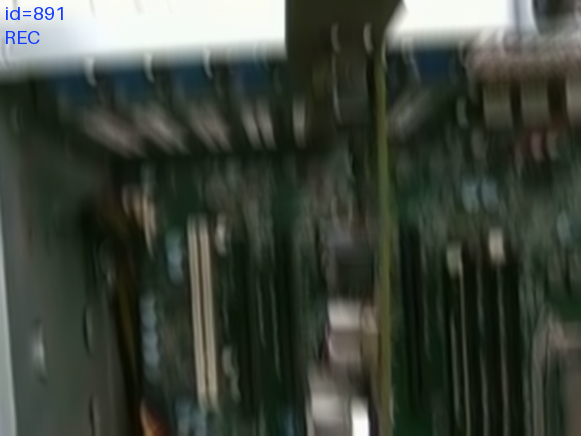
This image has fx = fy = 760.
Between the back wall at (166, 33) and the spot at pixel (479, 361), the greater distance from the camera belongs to the spot at pixel (479, 361).
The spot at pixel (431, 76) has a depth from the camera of 26.7 cm.
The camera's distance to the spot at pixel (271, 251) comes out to 37.4 cm.
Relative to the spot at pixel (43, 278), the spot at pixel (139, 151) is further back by 11.0 cm.
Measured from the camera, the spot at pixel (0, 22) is 22.8 cm away.
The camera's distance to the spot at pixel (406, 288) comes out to 37.1 cm.
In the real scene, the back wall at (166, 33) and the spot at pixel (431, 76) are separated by 9.4 cm, point to point.
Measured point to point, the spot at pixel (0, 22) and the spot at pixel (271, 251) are 18.0 cm apart.
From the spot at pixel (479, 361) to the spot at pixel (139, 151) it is 19.6 cm.
